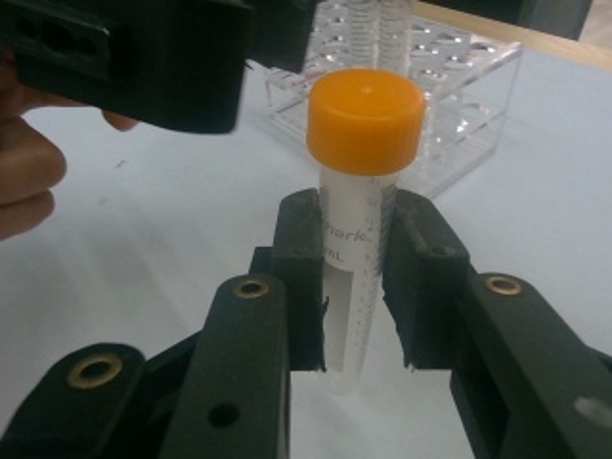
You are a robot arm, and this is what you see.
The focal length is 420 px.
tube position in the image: (364, 111)
